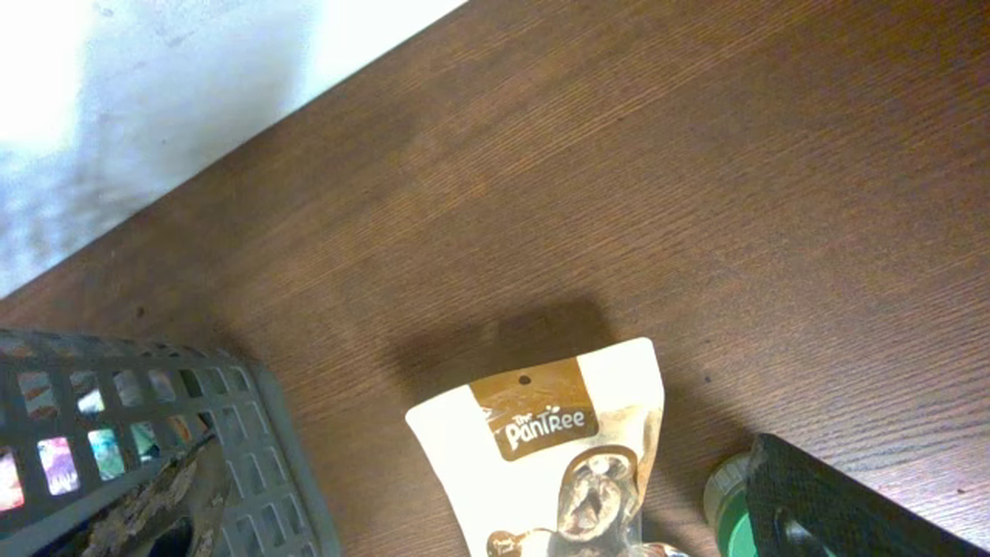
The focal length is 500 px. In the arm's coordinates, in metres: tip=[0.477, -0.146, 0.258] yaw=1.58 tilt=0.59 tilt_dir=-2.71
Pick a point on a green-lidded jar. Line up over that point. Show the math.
Green-lidded jar: pixel (720, 519)
Where the gripper would land: (585, 370)
Offset right in the picture ≈ 0.072 m
Offset up in the picture ≈ -0.078 m
Picture right, in the arm's axes = (cos(yaw), sin(yaw)) = (cos(1.58), sin(1.58)) = (-0.009, 1.000)
Picture up, in the arm's axes = (-sin(yaw), cos(yaw)) = (-1.000, -0.009)
Move = offset right × picture right + offset up × picture up = 0.072 × (-0.009, 1.000) + (-0.078) × (-1.000, -0.009) = (0.077, 0.073) m
Target = tip + move = (0.477, -0.146) + (0.077, 0.073) = (0.554, -0.073) m
Distance to move = √(0.077² + 0.073²) = 0.106 m
Lined up already (within 0.02 m)? 0.106 ≥ 0.02, so no
